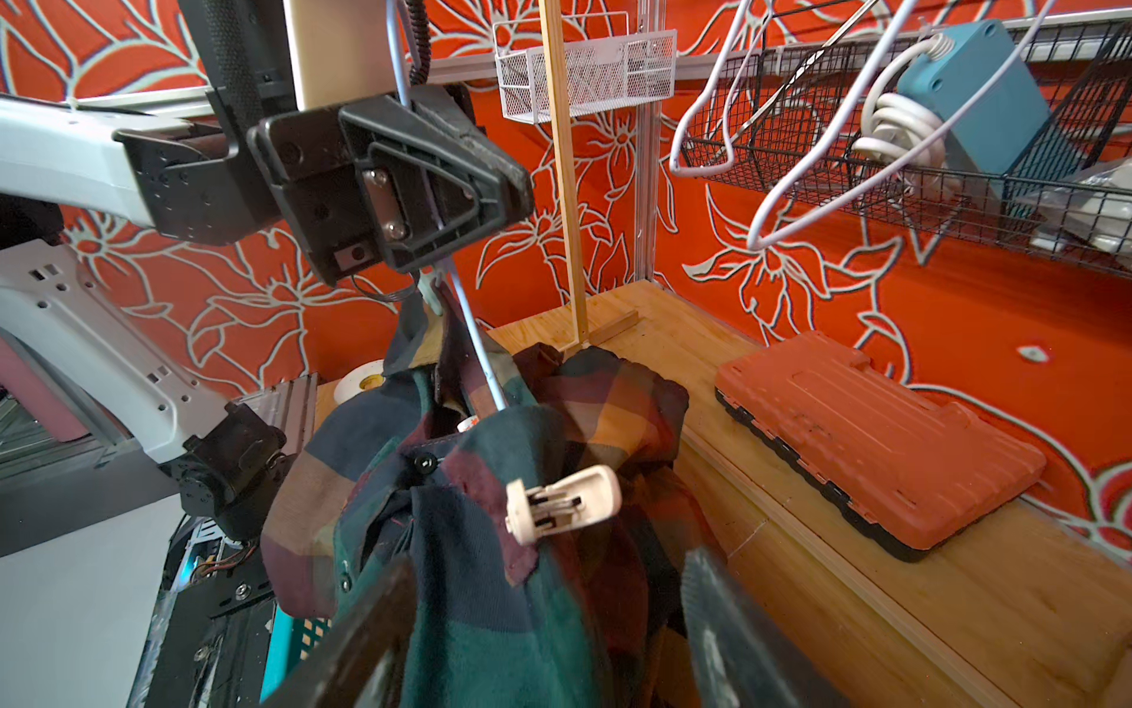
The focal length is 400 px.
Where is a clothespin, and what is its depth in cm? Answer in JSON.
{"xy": [563, 503], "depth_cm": 12.1}
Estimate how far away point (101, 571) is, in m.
0.45
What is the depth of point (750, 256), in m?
0.68
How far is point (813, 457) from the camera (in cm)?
43.2
